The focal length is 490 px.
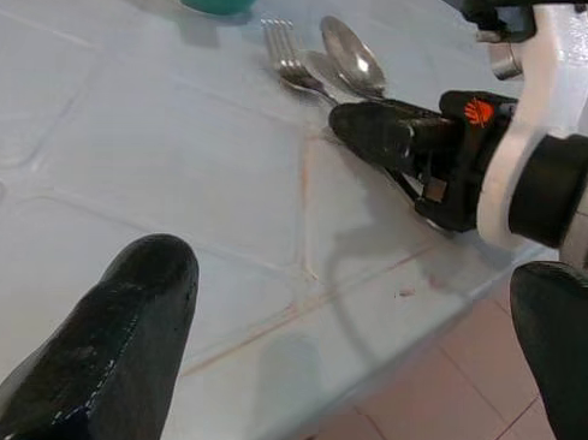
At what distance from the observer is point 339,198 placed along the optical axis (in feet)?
0.78

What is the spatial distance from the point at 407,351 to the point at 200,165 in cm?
12.2

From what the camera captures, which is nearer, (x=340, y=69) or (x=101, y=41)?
(x=101, y=41)

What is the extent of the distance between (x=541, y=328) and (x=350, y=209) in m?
0.15

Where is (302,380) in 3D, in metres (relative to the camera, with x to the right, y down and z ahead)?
(0.003, 0.055, 0.165)

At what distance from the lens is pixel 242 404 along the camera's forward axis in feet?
0.50

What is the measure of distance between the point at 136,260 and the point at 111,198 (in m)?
0.12

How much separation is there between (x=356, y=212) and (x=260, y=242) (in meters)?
0.06

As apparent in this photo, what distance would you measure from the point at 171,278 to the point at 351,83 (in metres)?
0.26

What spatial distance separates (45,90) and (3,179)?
6.3 cm

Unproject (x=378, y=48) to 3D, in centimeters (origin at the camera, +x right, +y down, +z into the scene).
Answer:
(6.8, -13.7, 39.4)

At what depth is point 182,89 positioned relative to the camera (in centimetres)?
26.7

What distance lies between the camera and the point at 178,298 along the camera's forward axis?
0.287 ft

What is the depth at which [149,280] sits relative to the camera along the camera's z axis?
7.9cm

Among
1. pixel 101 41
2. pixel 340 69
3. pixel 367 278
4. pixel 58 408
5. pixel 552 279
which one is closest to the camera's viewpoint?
pixel 58 408

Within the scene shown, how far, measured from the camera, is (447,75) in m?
0.40

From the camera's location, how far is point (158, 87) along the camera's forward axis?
0.26 m

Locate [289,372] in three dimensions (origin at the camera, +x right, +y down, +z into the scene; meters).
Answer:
(-0.001, 0.052, 0.166)

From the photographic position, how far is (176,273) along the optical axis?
0.09 m

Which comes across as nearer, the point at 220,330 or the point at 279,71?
the point at 220,330

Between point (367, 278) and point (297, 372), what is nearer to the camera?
point (297, 372)

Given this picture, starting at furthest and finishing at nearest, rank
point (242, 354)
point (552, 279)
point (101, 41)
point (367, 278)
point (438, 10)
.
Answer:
point (438, 10), point (101, 41), point (367, 278), point (242, 354), point (552, 279)

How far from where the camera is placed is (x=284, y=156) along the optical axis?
0.25 metres
